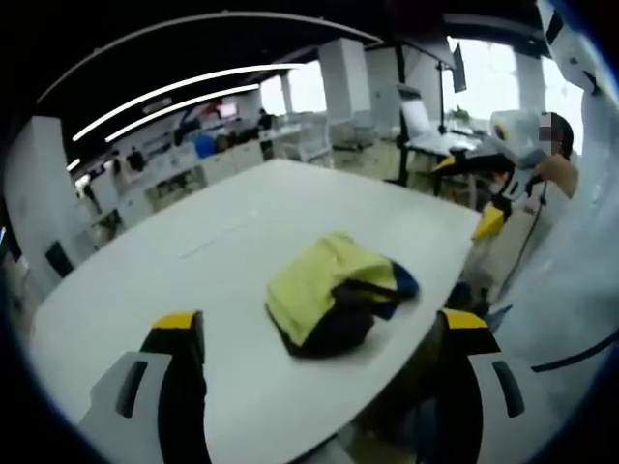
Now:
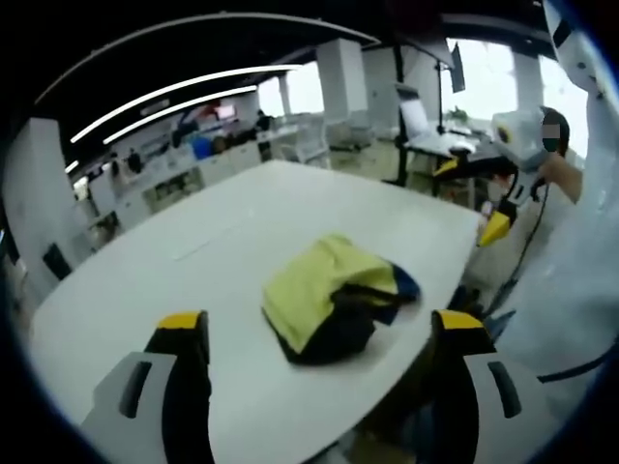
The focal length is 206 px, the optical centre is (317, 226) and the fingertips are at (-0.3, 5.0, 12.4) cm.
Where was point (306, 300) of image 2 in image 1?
[308, 295]
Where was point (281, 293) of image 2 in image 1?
[285, 289]
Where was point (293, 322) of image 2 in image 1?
[296, 316]
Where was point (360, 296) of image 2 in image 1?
[361, 292]
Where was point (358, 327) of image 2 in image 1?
[358, 321]
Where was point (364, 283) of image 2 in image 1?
[364, 279]
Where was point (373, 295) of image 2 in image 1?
[374, 291]
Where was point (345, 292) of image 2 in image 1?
[347, 288]
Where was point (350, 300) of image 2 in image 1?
[351, 296]
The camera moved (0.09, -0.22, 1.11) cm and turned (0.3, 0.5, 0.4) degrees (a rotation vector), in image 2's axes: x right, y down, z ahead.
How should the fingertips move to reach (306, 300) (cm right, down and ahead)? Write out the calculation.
In image 1: (308, 295)
Lens distortion: small
With the camera's turn undone = (308, 295) rotated by (-0.3, -0.5, -0.4) degrees = (307, 296)
Shift in y = 296 - 300 = -4 px, too small to triangulate
Depth ≈ 32.9 cm
Right of the camera ≈ -1.9 cm
Down from the camera ≈ 12.3 cm
Offset = (right, down, depth) - fingertips = (-1.9, 12.3, 32.9) - (-0.3, 5.0, 12.4) = (-1.6, 7.3, 20.5) cm
Between the fingers? no
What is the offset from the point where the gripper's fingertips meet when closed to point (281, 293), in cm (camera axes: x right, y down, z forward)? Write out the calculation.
In image 1: (285, 289)
Lens distortion: small
With the camera's turn undone = (285, 289) rotated by (-0.3, -0.5, -0.4) degrees = (284, 290)
Shift in x = 284 - 281 = 3 px, too small to triangulate
Depth ≈ 35.7 cm
Right of the camera ≈ -6.5 cm
Down from the camera ≈ 12.1 cm
Offset = (right, down, depth) - fingertips = (-6.5, 12.1, 35.7) - (-0.3, 5.0, 12.4) = (-6.2, 7.1, 23.3) cm
Between the fingers? no
